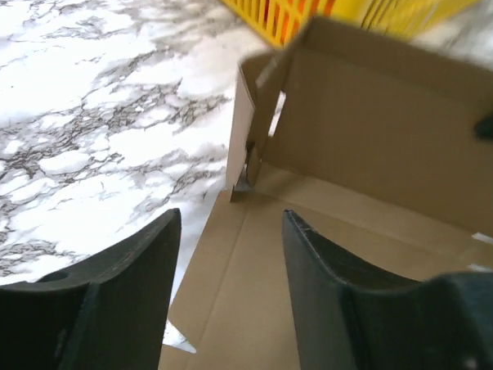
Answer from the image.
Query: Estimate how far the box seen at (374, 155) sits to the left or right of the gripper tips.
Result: 10.0 cm to the right.
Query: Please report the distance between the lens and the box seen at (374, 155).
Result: Roughly 23.0 cm.
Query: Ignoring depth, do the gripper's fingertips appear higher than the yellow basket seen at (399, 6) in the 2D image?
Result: No.
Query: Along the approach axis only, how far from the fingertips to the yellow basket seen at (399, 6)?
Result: Roughly 23.4 cm.
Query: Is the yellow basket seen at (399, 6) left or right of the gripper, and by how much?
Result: 15.3 cm to the right.
